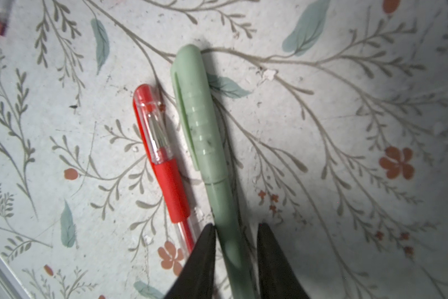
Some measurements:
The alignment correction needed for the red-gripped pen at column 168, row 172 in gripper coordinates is 3.5 cm to the left and 2.8 cm up.
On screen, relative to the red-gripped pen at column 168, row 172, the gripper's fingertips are lower.
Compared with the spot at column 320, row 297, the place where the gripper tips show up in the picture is higher.
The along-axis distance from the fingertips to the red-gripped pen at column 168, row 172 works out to 1.1 cm.
